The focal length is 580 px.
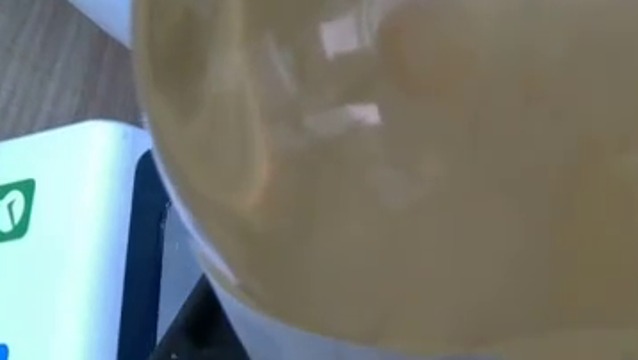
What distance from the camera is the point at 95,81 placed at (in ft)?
0.812

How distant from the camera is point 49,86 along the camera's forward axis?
9.06 inches

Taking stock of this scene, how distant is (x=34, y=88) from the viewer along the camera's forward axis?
22.5cm

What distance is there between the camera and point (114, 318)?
6.35 inches

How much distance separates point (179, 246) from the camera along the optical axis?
0.184 meters

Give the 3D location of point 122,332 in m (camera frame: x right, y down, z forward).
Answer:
(-0.051, 0.041, 0.162)

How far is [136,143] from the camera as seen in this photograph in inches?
7.13

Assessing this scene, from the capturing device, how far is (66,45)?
24.1cm

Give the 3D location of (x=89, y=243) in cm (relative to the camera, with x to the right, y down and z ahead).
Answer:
(-6.1, 1.7, 16.6)

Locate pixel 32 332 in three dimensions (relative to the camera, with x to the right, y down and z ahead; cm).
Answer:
(-7.3, 4.0, 16.1)

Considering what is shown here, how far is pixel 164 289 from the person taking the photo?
175 mm

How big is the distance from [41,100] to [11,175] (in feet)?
0.160

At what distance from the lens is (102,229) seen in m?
0.168
